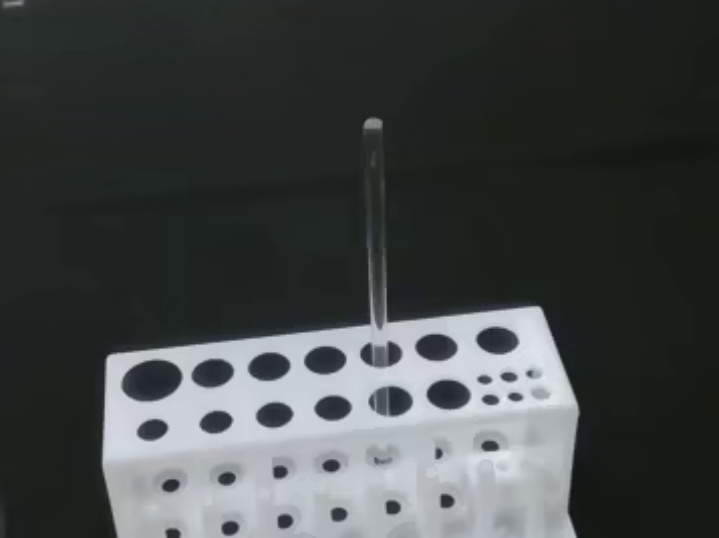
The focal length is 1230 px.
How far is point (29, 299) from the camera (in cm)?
79.3
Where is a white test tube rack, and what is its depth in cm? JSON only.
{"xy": [339, 474], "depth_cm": 61.7}
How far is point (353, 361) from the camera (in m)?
0.62
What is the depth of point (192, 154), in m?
0.91
